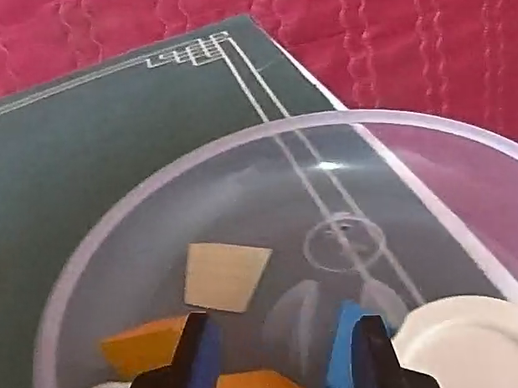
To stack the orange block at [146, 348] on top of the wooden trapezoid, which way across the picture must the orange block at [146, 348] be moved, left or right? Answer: right
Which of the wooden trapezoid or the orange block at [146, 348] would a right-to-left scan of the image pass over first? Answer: the wooden trapezoid
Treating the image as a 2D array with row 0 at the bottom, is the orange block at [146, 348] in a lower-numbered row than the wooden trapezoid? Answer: yes
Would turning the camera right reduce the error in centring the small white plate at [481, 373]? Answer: yes
